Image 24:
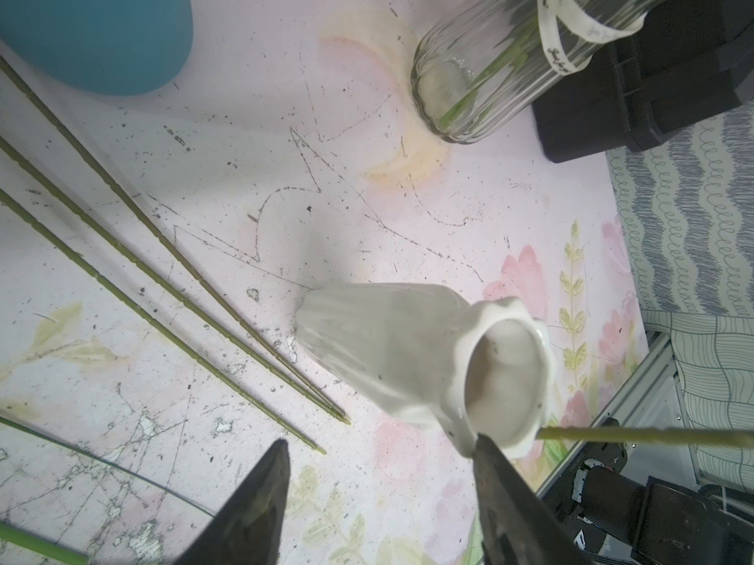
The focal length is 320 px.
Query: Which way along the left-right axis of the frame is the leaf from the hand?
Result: left
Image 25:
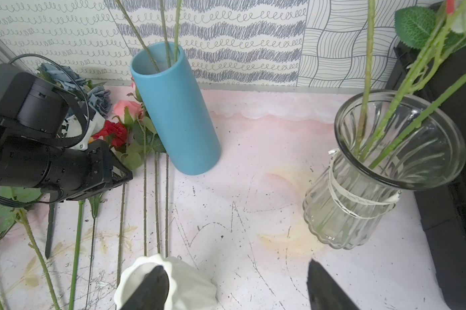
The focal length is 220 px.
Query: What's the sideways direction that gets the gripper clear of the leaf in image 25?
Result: left
